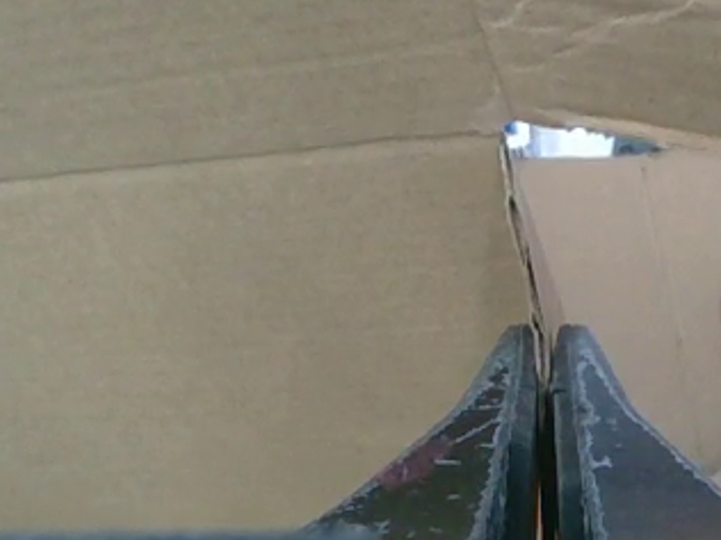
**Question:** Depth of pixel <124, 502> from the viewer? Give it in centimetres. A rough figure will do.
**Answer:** 25

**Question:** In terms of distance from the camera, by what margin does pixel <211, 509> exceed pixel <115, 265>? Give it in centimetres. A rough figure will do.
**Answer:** 7

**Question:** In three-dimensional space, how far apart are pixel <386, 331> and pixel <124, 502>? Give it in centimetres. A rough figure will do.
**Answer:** 11

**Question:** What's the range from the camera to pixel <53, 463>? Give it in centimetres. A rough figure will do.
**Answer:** 24

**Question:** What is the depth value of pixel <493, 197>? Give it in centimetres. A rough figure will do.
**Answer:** 14

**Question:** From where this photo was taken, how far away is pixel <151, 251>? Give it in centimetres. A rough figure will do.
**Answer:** 17

